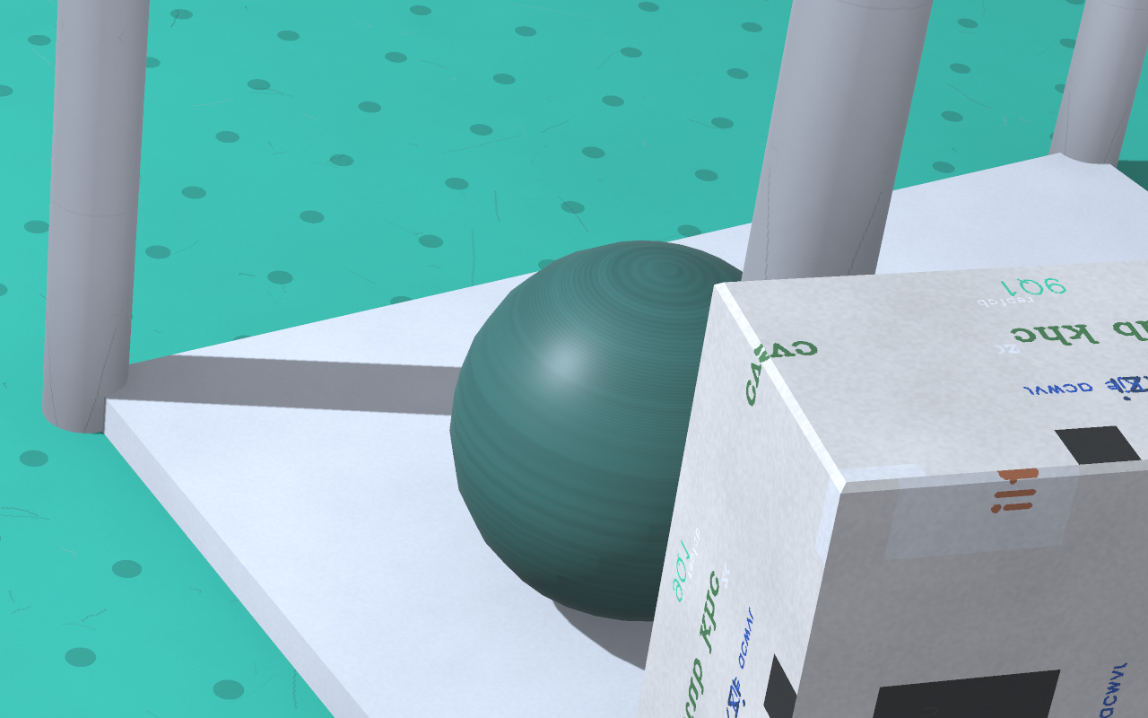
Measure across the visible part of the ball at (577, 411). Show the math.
Physical size ≈ 6.2 cm
Edges: (532, 588), (622, 241)
Size in pixels = √((622 − 532)² + (588 − 241)²) = 358 px
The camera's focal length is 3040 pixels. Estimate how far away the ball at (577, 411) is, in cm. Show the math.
Depth = focal length × physical size ÷ size in pixels = 3040 × 6.2 ÷ 358 = 52.6 cm
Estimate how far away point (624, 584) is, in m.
0.51
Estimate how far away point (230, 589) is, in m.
0.55
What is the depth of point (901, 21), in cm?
35.3
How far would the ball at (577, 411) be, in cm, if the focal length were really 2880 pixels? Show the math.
Depth = focal length × physical size ÷ size in pixels = 2880 × 6.2 ÷ 358 = 49.9 cm
